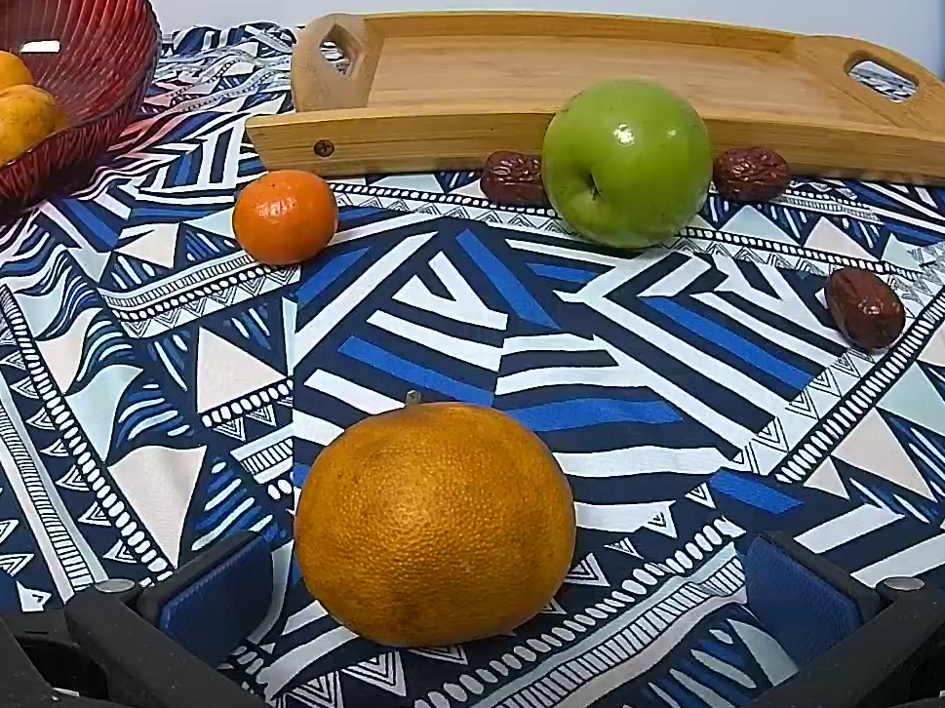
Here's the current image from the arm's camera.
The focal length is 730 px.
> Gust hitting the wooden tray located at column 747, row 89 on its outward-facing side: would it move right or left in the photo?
Left.
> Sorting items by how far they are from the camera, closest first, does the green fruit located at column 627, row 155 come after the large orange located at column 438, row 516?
Yes.
